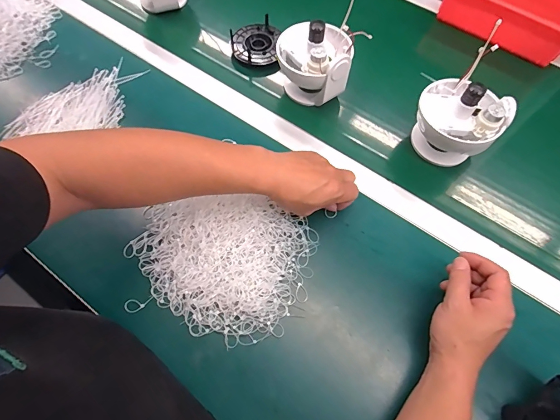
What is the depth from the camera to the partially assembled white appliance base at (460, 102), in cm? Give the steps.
Edge pixels: (499, 19), (435, 165)
Real size parallel to the image plane: about 23.2 cm
Size in the image = sqrt((499 - 435)^2 + (165 - 19)^2) = 159 px
Focal length: about 340 px
Depth = focal length * real size / size in the image = 340 * 23.2 / 159 = 49.6 cm
